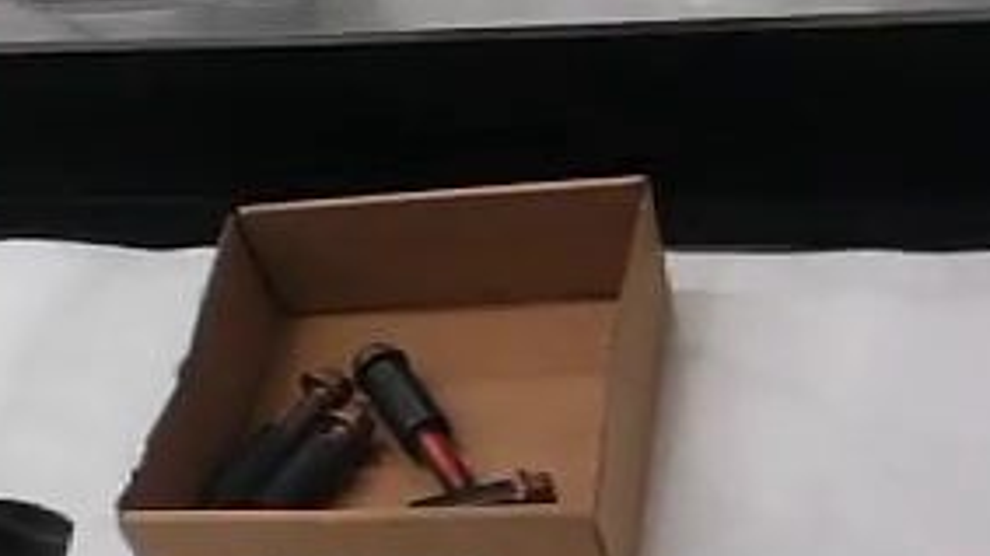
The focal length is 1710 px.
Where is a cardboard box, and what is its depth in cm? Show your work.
Position in the image: (526, 298)
Edges: (169, 402), (655, 402)
Size in the image = 655 - 169 = 486 px
Physical size ≈ 15.3 cm
Distance = focal length * physical size / size in the image = 1710 * 15.3 / 486 = 53.8 cm
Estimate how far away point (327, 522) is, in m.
0.490
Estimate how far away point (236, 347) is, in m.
0.583
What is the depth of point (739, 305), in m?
0.572
